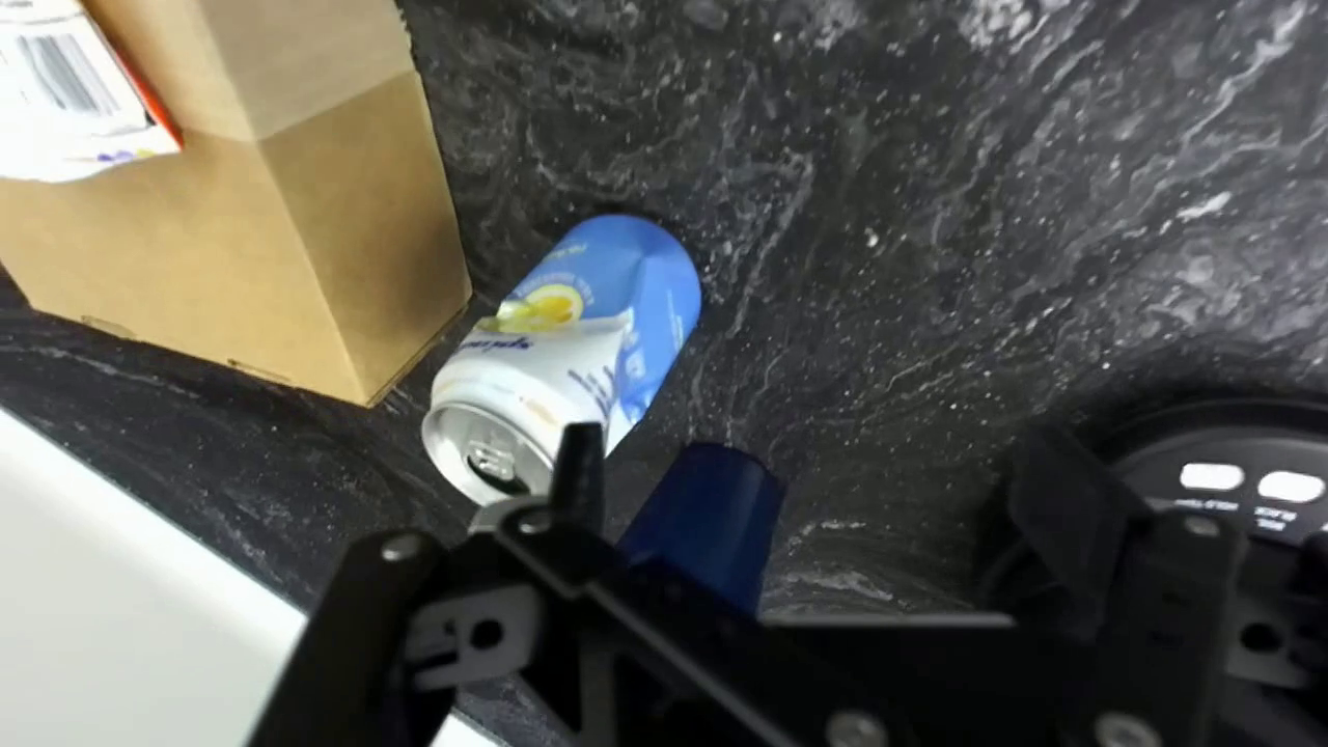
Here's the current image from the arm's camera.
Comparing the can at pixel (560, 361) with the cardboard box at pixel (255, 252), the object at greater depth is the cardboard box.
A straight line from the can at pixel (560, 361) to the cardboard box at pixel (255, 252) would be 13.6cm long.
